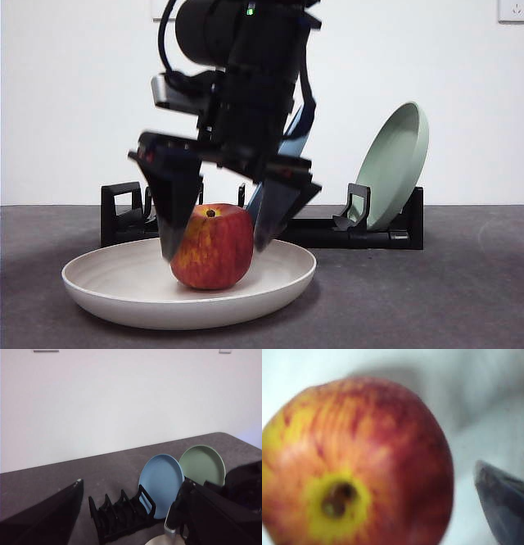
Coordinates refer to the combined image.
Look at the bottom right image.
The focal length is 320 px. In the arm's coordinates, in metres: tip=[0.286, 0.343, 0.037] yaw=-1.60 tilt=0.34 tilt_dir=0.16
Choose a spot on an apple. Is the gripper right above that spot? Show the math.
Apple: pixel (351, 509)
Spot straight below the gripper: (365, 469)
Gap right in the picture ≈ -0.001 m
Gap up in the picture ≈ -0.003 m
Picture right, in the arm's axes = (cos(yaw), sin(yaw)) = (cos(-1.60), sin(-1.60)) = (-0.029, -1.000)
Picture up, in the arm's axes = (-sin(yaw), cos(yaw)) = (1.000, -0.029)
Move = gap right × picture right + gap up × picture up = -0.001 × (-0.029, -1.000) + (-0.003) × (1.000, -0.029) = (-0.003, 0.001) m
Goal = tip + move = (0.286, 0.343) + (-0.003, 0.001) = (0.283, 0.344) m
Length of the move = √((-0.003)² + 0.001²) = 0.003 m
Lined up (within 0.02 m)? 0.003 < 0.02, so yes
